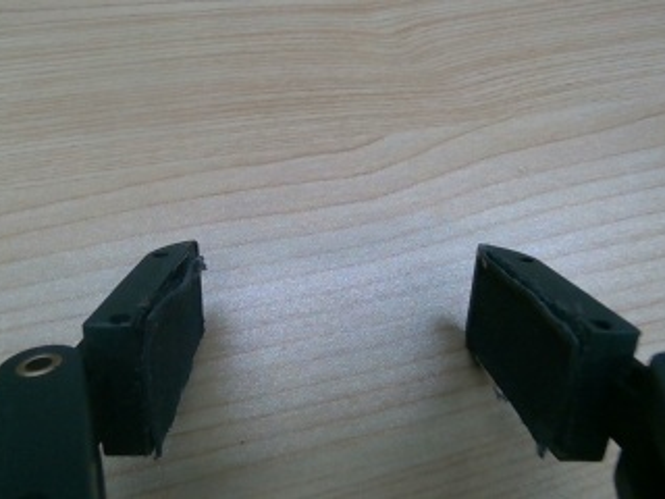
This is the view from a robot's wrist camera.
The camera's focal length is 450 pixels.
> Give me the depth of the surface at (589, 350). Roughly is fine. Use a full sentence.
The camera is separated from the surface at (589, 350) by 0.06m.
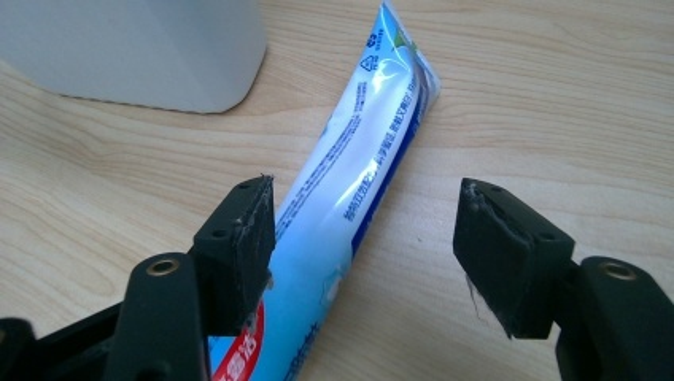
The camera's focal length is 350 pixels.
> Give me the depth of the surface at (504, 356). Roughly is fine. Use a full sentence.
The camera is separated from the surface at (504, 356) by 0.13m.
